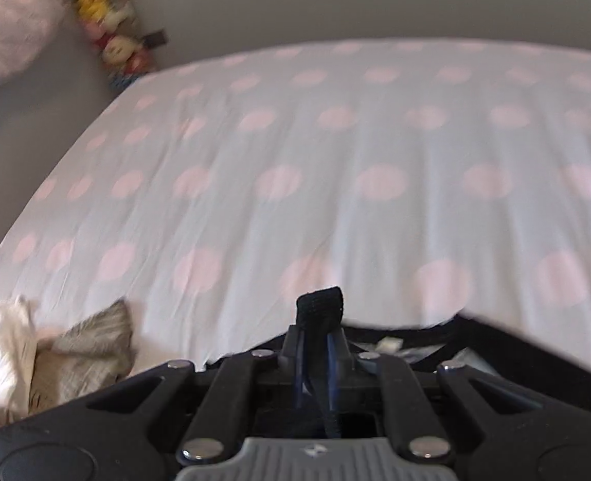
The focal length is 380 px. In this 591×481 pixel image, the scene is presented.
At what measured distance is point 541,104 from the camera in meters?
0.591

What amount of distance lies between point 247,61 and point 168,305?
72.8 cm

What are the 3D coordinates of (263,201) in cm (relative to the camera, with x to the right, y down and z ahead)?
(-4.7, -5.7, 56.4)

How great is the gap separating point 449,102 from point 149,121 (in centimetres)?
66.7

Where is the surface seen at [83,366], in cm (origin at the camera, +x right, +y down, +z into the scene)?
(-28.1, 16.4, 43.2)

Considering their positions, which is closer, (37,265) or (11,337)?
(11,337)

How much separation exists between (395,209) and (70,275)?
1.720 feet

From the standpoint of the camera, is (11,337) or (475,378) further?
(11,337)

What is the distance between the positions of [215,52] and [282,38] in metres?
0.384

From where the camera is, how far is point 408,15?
139.2 cm

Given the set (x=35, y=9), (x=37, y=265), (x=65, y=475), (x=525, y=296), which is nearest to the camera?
(x=65, y=475)

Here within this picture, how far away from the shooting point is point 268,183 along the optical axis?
23.13 inches

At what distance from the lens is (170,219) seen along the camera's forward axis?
0.588 meters

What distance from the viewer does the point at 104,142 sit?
850 mm

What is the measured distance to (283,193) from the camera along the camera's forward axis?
22.24 inches

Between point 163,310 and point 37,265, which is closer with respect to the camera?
point 163,310

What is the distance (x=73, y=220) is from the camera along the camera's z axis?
0.670 m

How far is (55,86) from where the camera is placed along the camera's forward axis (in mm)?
1503

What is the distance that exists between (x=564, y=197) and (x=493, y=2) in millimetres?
1277

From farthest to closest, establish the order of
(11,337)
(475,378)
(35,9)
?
(35,9) → (11,337) → (475,378)

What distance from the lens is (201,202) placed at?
59.5cm

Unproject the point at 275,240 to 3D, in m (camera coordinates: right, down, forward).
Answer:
(-0.027, 0.000, 0.512)

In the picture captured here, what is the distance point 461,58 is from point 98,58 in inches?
73.33
